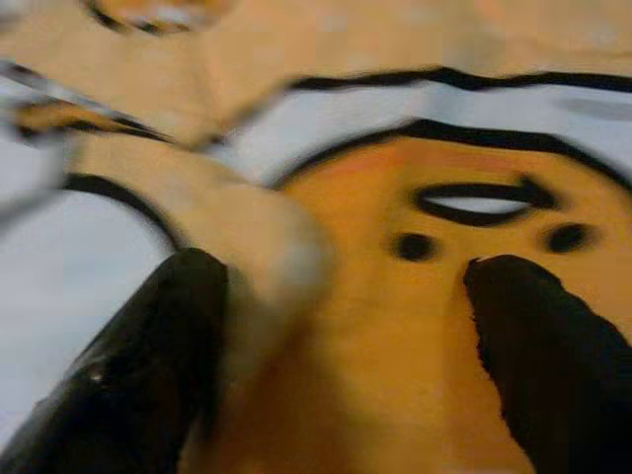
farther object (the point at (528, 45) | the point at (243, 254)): point at (528, 45)
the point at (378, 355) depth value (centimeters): 9.9
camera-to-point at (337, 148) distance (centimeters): 13.0
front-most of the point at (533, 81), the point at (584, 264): point at (584, 264)
